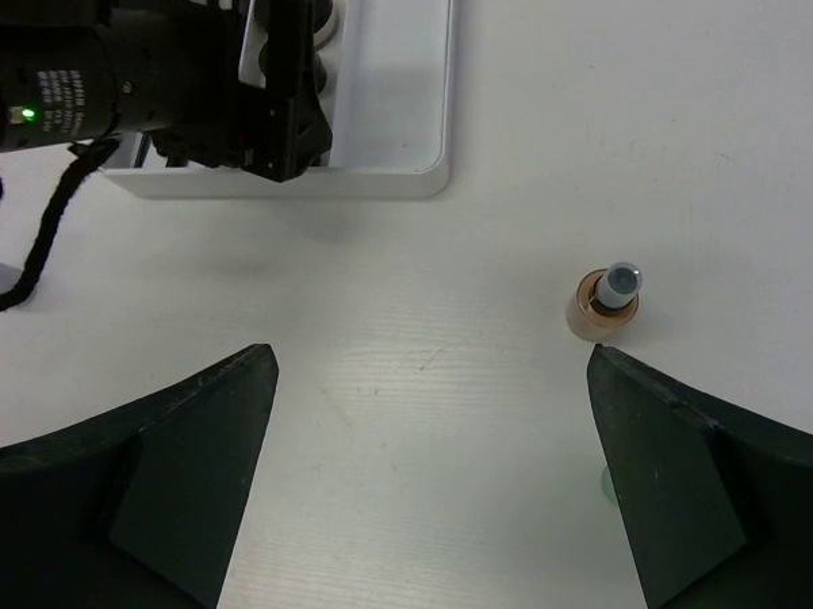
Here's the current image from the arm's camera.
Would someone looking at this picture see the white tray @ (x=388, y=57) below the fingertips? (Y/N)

N.

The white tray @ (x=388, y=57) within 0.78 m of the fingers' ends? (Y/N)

Y.

